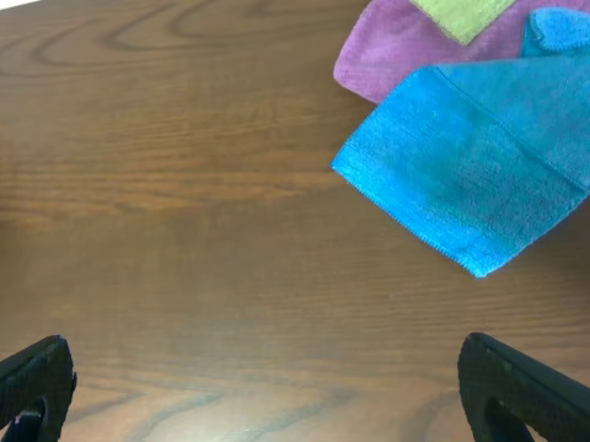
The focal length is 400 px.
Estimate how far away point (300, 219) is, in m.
0.38
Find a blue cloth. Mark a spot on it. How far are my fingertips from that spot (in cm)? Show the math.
Where the fingertips would meet: pixel (258, 365), depth: about 9.5 cm
Blue cloth: pixel (488, 145), depth: about 34.1 cm
Ahead = object depth - fingertip depth = 34.1 - 9.5 = 24.6 cm
Right of the fingertips: about 19.7 cm
Down from the fingertips: about -9.8 cm
Distance = sqrt(ahead^2 + right^2 + down^2) = sqrt(24.6^2 + 19.7^2 + (-9.8)^2) = 33.0 cm
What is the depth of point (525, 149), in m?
0.33
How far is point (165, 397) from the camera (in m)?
0.36
